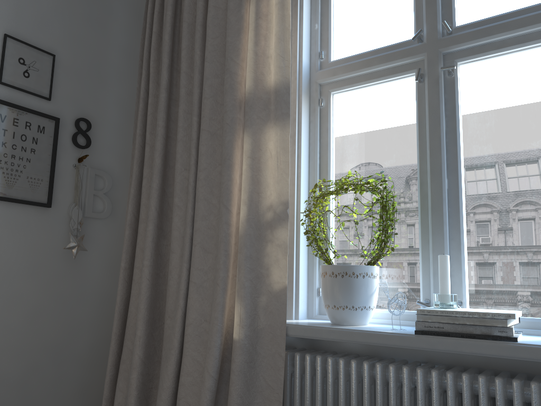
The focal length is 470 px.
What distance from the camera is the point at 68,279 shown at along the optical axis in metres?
2.15

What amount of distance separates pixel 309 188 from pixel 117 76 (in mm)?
1233

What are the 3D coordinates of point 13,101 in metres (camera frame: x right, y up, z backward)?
(-1.09, 0.47, -1.99)

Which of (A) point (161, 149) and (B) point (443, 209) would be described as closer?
(B) point (443, 209)

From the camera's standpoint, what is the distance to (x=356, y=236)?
188 centimetres

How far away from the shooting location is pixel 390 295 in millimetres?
1765

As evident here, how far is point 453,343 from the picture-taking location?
4.35 feet

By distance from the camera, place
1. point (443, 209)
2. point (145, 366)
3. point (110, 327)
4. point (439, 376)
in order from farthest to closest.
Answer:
point (110, 327) > point (145, 366) > point (443, 209) > point (439, 376)

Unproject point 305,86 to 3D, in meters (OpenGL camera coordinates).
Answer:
(0.15, 0.54, -2.01)

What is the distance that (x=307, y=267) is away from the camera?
1921 millimetres

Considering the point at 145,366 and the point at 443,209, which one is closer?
the point at 443,209

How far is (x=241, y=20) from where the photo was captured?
6.17ft

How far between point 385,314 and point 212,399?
2.28 feet

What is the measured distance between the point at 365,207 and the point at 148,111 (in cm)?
109

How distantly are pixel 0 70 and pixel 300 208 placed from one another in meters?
1.38

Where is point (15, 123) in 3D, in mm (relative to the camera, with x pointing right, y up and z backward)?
(-1081, 371, -1983)

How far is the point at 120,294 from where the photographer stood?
6.55 feet

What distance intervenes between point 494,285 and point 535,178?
0.38m

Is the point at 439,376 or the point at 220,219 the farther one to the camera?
the point at 220,219

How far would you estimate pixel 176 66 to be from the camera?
2163 millimetres

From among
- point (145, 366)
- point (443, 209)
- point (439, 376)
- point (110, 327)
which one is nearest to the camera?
point (439, 376)

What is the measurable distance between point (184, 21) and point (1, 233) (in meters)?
1.20

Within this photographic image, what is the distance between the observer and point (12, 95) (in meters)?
1.99
